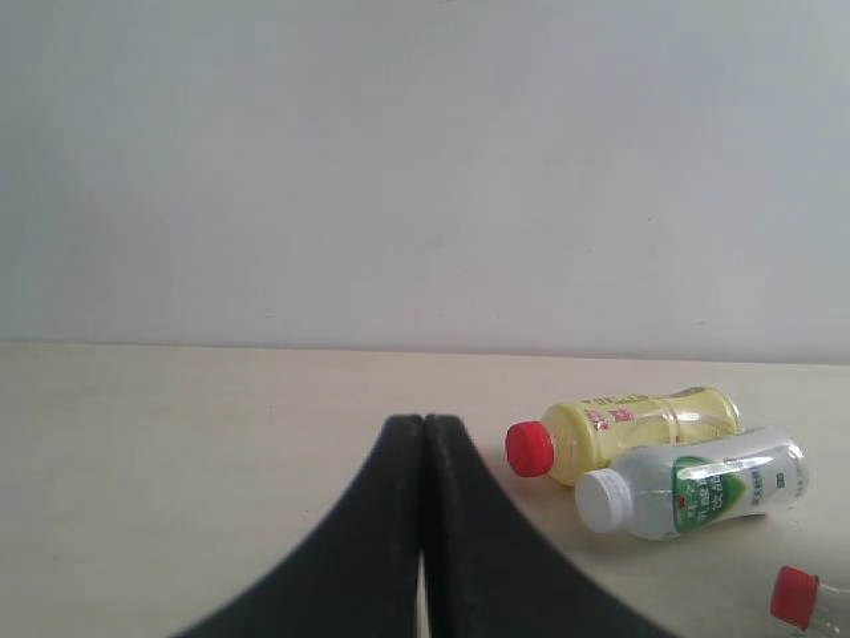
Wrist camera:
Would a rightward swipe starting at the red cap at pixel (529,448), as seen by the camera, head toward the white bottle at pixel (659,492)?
yes
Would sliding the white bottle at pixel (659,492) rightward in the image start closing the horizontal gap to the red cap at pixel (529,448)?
no
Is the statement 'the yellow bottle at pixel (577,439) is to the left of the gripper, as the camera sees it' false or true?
false
